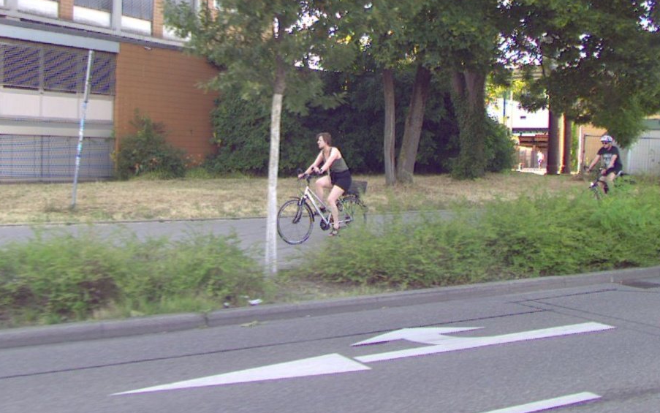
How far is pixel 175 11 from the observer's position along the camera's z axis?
8416 millimetres

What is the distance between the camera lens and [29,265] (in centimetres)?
649

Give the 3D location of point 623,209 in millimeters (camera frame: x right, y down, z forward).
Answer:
(3963, 19, 10402)

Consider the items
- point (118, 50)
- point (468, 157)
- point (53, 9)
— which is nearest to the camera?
point (118, 50)

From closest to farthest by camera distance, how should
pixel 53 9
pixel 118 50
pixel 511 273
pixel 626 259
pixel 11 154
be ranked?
pixel 511 273
pixel 626 259
pixel 11 154
pixel 118 50
pixel 53 9

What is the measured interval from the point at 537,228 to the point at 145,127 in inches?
679

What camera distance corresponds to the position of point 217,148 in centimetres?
2867

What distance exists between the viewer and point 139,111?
82.6 ft

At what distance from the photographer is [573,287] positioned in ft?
30.4

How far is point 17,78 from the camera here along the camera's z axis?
2161 cm

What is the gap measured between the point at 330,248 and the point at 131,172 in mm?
16865

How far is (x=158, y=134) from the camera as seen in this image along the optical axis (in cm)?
2430

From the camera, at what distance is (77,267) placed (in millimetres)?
6375

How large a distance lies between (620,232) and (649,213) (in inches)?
17.6

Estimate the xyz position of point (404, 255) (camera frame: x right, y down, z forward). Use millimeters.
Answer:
(875, 557, 8877)

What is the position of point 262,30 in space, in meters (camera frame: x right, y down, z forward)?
(-0.75, -1.86, 7.85)

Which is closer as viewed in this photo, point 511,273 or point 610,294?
point 610,294

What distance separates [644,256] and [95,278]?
25.1 feet

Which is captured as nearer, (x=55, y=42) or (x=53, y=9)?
(x=55, y=42)

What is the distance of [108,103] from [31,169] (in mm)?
3801

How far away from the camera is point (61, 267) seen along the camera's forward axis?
6.43 meters

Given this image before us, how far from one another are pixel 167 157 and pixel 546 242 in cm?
1672

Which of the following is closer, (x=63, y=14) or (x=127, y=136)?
(x=127, y=136)
